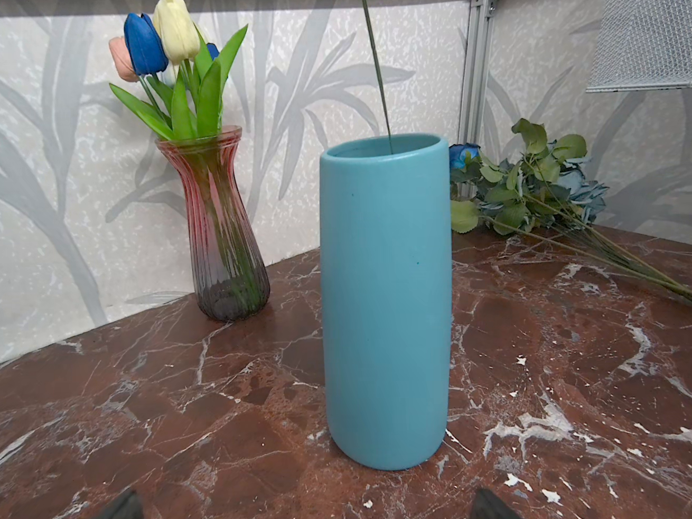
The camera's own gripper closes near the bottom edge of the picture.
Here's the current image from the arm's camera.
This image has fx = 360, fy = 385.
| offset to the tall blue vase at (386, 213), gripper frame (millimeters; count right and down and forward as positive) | 46, -45, 128 |
